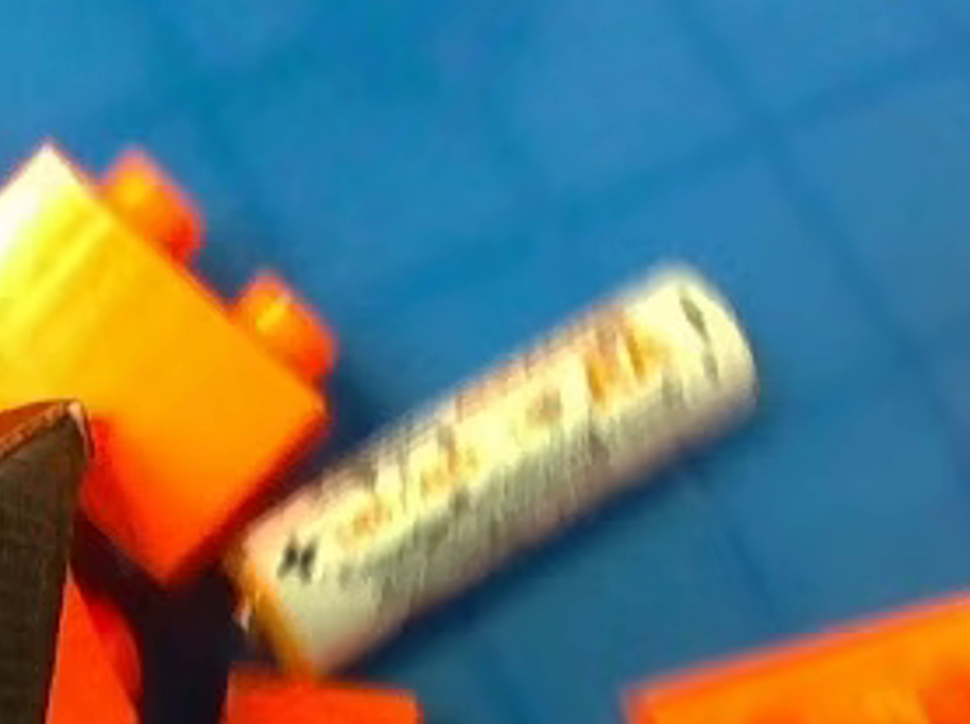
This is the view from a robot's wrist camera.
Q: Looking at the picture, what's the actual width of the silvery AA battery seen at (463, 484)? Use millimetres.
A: roughly 14 millimetres
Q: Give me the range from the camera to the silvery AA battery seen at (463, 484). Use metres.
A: Looks like 0.109 metres.
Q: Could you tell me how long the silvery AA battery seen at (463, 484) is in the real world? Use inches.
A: My estimate is 1.9 inches.
